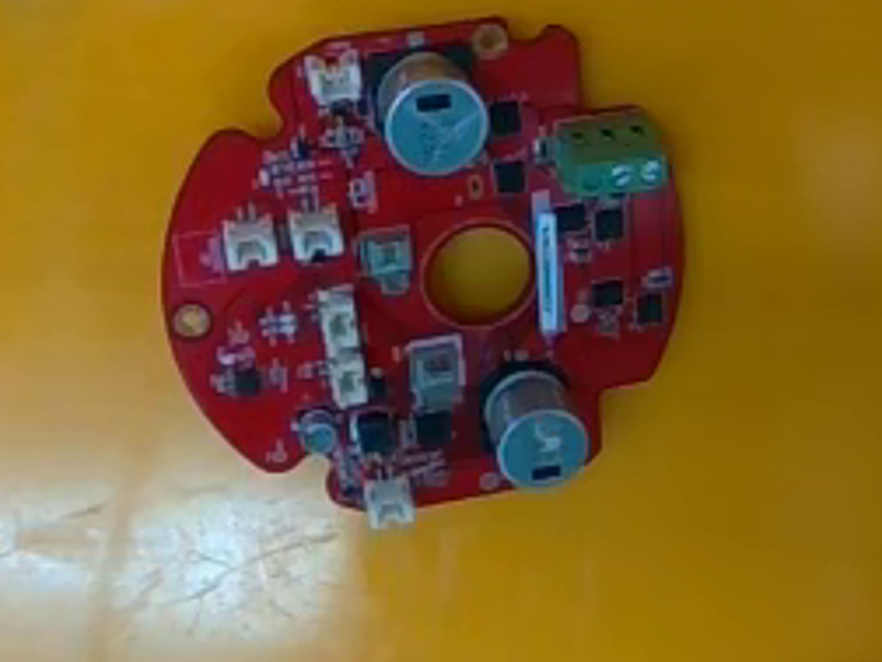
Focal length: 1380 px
Can you estimate how wide the round red circuit board at (309, 281) actually is (centimetres)? Answer in JSON.
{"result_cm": 9.0}
Checking: how far is the round red circuit board at (309, 281) from my camera right now (centimetres)? Answer in JSON.
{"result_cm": 23.5}
